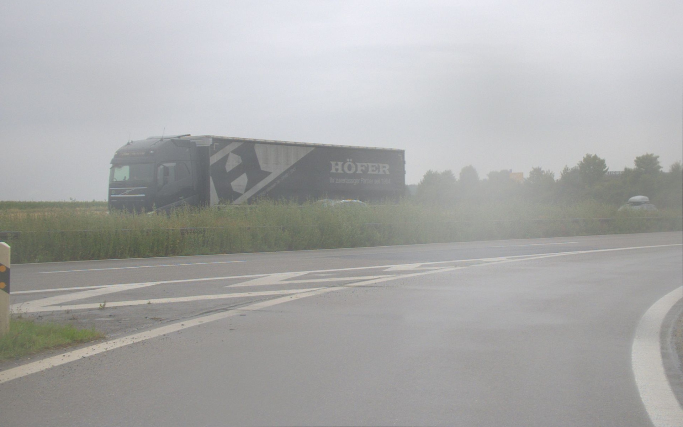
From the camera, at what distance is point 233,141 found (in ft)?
154

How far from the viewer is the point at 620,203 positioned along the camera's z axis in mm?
59168

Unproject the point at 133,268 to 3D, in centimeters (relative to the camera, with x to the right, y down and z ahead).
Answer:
(-428, 122, 2538)

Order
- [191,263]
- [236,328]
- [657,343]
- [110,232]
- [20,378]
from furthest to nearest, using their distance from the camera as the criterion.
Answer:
[110,232] → [191,263] → [236,328] → [657,343] → [20,378]

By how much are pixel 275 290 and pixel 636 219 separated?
41.3 meters

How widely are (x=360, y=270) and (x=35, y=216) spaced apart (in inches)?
397

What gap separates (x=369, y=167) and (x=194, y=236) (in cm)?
2145

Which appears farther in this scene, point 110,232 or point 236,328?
point 110,232

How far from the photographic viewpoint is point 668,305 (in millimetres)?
17241

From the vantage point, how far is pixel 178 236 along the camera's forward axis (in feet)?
107

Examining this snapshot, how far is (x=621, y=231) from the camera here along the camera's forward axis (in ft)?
182

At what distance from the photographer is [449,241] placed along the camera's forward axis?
4365cm

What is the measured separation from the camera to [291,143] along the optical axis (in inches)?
1953

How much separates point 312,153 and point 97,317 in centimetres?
3578

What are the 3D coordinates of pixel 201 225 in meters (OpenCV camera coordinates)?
(-3.90, 0.45, 34.56)

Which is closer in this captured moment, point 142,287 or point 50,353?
point 50,353

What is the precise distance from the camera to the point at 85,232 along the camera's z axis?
30.2 m

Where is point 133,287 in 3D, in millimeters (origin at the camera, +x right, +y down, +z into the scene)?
(-3299, 1244, 19546)

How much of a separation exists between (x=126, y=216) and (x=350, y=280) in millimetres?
12292

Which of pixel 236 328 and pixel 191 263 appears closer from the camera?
pixel 236 328

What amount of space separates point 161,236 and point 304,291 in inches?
553

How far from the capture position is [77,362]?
1074 cm

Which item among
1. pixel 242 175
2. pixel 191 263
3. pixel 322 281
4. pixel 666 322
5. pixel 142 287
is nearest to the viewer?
pixel 666 322
